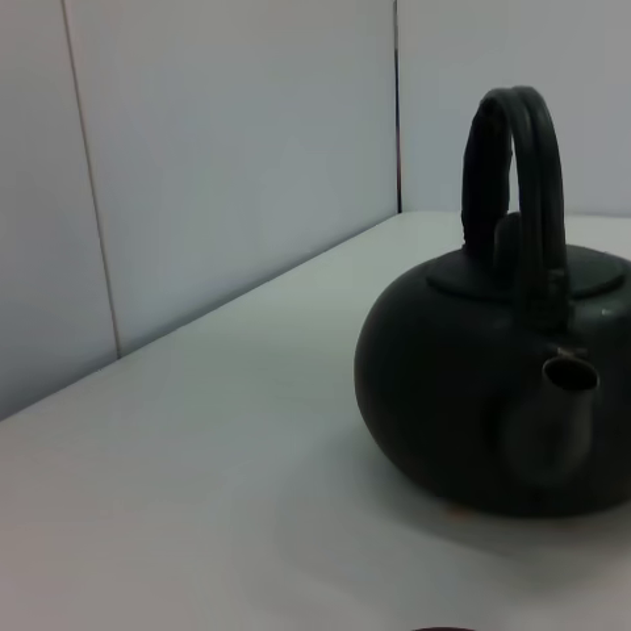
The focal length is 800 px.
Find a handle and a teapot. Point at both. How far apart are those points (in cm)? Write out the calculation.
Handle: pixel (514, 112), depth ~ 28.0 cm
Teapot: pixel (521, 371), depth ~ 27.0 cm
Gap across the image ~ 8.9 cm
Depth gap = 28.0 - 27.0 = 1.0 cm
Distance = sqrt(gap across the image**2 + depth gap**2) = sqrt(8.9**2 + 1.0**2) = 9.0 cm
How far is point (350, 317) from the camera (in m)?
0.546
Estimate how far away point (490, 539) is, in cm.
30.1
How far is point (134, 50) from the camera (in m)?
0.495
